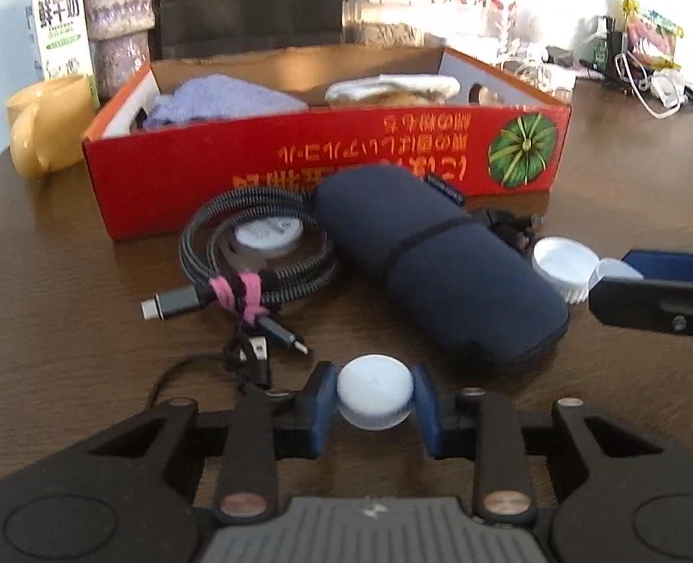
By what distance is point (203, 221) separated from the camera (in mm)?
240

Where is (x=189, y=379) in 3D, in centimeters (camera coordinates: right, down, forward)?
(-6.9, 4.3, 18.5)

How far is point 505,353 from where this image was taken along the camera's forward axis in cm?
16.5

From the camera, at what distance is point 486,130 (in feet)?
0.89

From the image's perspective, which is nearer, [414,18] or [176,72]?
[176,72]

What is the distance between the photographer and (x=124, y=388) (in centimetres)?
17.9

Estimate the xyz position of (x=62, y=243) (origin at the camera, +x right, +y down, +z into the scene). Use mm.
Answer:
(-196, -24, 265)

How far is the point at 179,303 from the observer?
0.19 meters

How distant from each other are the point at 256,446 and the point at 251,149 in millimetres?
202

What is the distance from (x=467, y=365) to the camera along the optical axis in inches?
6.83

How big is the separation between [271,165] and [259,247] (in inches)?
1.99

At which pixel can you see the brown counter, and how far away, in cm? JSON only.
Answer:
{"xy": [651, 199], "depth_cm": 32.3}

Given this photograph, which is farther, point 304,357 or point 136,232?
point 136,232

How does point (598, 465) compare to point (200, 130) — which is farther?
point (200, 130)

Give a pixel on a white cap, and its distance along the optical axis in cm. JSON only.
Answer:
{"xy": [374, 391], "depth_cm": 13.4}

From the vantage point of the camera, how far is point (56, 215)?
11.57 inches

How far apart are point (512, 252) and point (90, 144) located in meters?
0.24

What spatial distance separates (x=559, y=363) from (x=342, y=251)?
0.12 meters

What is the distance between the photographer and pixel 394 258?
0.20 metres
